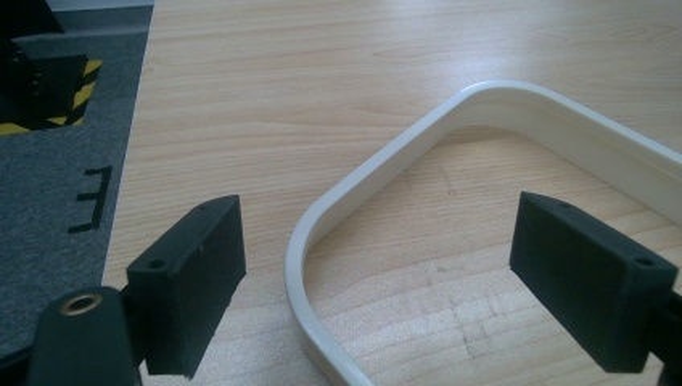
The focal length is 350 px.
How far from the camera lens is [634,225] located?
0.175 m

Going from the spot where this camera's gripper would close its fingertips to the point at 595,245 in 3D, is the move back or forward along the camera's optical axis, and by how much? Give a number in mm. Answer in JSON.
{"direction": "back", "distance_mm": 43}

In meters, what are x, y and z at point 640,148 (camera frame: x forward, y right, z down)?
(0.164, 0.141, -0.021)

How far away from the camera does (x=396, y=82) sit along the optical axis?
23.5 centimetres

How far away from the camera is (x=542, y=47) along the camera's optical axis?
26.4cm

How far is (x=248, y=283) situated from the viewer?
0.152m

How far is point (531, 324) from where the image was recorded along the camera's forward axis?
146 millimetres

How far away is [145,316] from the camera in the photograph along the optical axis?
0.212 feet

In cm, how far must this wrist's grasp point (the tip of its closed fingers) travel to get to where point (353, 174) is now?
3.6

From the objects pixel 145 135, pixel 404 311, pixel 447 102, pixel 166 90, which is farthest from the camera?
pixel 166 90

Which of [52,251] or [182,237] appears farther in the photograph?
[52,251]

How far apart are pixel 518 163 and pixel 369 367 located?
0.138 m

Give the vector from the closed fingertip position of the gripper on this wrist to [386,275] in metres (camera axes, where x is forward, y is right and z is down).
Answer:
(0.043, 0.010, 0.030)

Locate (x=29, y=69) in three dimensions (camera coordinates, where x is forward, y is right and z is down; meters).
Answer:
(1.033, -0.930, -0.366)

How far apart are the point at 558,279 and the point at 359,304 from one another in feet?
0.277

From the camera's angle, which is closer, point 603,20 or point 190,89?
point 190,89

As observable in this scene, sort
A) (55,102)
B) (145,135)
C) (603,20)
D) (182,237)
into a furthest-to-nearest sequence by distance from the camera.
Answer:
(55,102) → (603,20) → (145,135) → (182,237)

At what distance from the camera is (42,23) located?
103.4 centimetres

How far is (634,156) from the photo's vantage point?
16.9cm

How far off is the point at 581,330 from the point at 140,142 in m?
0.215

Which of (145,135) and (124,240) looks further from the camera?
(145,135)

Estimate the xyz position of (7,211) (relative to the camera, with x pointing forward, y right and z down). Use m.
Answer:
(0.844, -0.815, 0.046)

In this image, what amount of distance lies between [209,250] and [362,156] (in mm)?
131

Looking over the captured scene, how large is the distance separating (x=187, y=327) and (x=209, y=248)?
0.055 feet

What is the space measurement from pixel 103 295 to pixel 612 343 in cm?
9.6

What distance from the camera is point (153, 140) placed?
199 mm

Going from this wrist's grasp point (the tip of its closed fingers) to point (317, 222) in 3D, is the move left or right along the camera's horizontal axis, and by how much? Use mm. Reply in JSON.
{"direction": "left", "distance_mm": 19}
